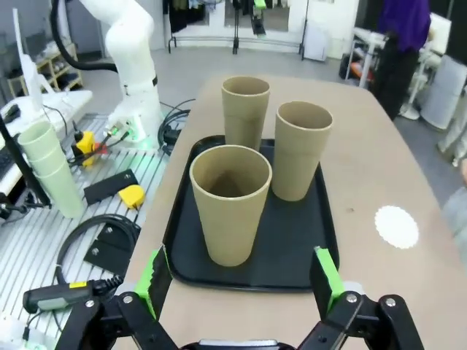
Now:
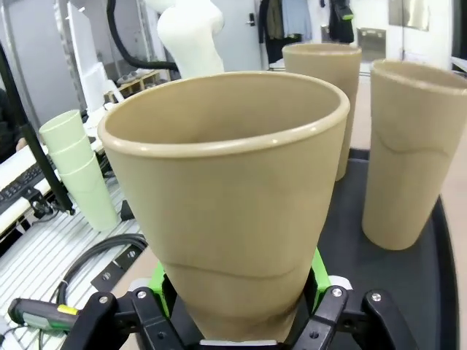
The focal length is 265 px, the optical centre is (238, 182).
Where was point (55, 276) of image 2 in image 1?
[47, 263]
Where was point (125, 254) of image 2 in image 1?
[104, 231]
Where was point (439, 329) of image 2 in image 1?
[323, 240]
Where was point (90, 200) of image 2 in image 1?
[65, 194]
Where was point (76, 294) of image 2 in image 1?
[73, 271]
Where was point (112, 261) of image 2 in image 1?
[95, 239]
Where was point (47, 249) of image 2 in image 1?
[27, 244]
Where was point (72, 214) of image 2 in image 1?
[50, 208]
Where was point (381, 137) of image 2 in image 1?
[281, 147]
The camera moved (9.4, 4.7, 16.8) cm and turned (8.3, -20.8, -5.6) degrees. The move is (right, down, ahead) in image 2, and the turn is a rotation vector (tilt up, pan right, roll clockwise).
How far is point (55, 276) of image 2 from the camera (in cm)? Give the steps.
In image 1: (47, 263)
Lens distortion: too large to triangulate
Depth by eye ~ 41.8 cm
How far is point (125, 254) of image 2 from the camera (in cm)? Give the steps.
In image 1: (104, 231)
Lens distortion: too large to triangulate
Depth by eye ~ 43.8 cm
